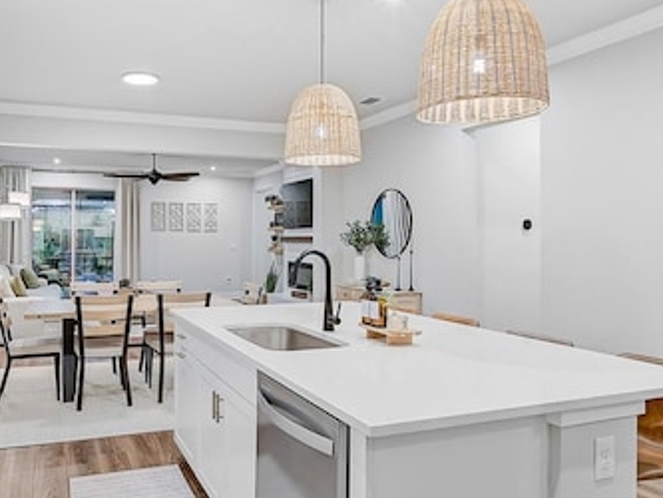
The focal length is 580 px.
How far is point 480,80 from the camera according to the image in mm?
1887

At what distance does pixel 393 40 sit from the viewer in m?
4.22

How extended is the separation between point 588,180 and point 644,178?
0.38m

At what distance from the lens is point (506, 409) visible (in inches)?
64.1

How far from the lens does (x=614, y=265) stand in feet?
13.5

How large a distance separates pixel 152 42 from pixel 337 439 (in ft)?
11.2

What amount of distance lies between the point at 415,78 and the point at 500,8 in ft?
11.2

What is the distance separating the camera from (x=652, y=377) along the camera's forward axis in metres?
2.02

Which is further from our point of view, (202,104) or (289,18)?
(202,104)

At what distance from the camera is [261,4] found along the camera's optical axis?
345 cm

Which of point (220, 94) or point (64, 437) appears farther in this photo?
point (220, 94)

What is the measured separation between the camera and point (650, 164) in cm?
394

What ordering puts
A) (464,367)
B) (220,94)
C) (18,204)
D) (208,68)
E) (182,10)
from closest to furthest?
(464,367)
(182,10)
(208,68)
(220,94)
(18,204)

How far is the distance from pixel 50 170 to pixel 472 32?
9573mm

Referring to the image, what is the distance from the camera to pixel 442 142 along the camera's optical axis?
18.6 ft

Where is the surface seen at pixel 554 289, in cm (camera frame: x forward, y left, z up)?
(451, -158, -29)

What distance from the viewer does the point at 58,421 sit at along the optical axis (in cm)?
395

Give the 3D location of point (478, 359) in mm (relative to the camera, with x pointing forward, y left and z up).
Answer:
(2232, -519, -401)

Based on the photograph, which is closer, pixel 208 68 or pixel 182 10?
pixel 182 10

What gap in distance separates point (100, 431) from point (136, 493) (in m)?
1.05

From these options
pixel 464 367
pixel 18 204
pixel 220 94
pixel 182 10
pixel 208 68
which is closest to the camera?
pixel 464 367

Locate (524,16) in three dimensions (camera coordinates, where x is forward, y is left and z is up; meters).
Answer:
(1.93, -0.60, 0.74)

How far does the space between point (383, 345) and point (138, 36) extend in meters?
2.82
